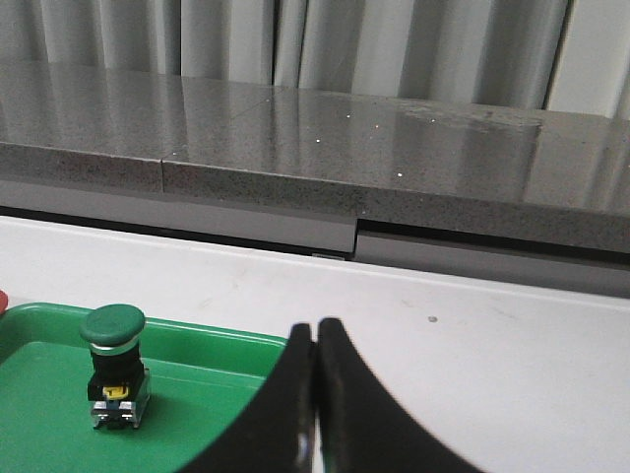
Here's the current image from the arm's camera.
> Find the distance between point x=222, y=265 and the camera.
around 532 millimeters
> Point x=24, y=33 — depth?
around 1090 millimeters
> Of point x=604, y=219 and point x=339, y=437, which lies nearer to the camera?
point x=339, y=437
